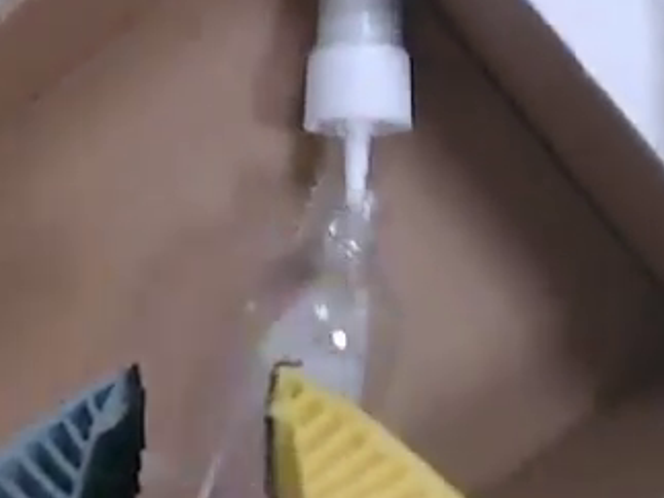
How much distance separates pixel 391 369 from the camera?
0.237 metres

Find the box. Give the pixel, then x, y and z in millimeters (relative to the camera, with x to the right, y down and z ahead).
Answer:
[584,155], at (57, -21, 220)

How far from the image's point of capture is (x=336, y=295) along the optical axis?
226 millimetres

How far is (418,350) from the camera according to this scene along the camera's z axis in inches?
9.36

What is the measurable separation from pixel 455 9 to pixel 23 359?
13.9 centimetres

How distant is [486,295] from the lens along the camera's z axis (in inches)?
9.36

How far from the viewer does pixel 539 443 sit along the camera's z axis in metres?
0.239

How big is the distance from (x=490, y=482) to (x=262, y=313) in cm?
7.1

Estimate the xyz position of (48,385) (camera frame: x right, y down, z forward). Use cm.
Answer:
(-7.4, 3.6, 23.6)

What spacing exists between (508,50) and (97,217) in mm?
108

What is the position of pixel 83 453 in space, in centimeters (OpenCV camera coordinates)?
(-3.0, 2.4, 10.8)

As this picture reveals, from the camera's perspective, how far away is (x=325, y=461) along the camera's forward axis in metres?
0.115

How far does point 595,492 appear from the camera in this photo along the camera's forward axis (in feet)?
0.677

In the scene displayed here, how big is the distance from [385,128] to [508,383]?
7.1 cm

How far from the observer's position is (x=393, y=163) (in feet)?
0.778
